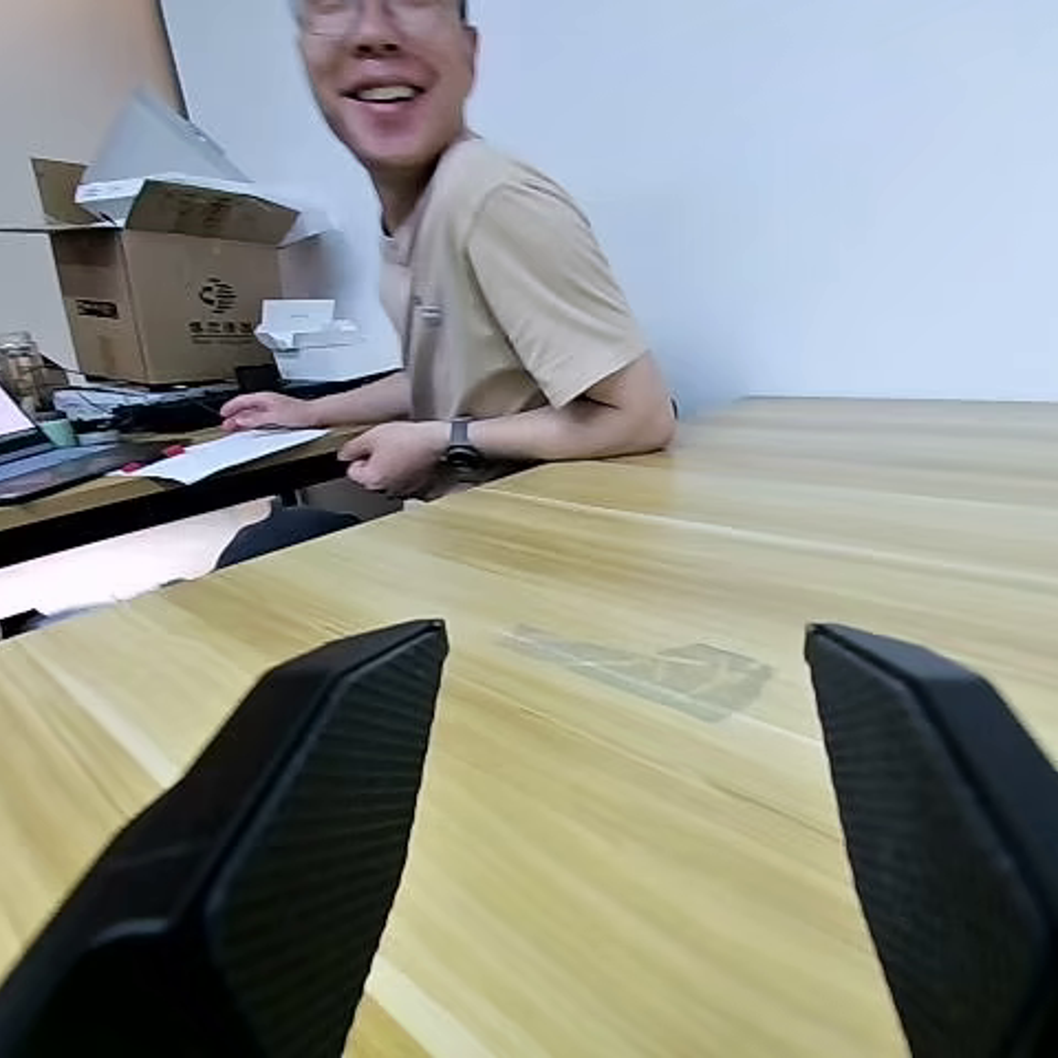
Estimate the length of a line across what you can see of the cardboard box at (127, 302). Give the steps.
Real size ~ 30.1 cm
Edge pixels: (115, 377), (148, 179)
Size in the image = sqrt((148 - 115)**2 + (377 - 179)**2) = 201 px
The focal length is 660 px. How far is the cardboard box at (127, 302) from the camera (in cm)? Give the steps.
Distance = focal length * real size / size in the image = 660 * 30.1 / 201 = 98.8 cm
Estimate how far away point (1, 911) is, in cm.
19.9
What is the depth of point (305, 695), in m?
0.070
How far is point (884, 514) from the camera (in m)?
0.463
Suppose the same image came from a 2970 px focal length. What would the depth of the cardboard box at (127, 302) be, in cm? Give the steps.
Distance = focal length * real size / size in the image = 2970 * 30.1 / 201 = 444.8 cm
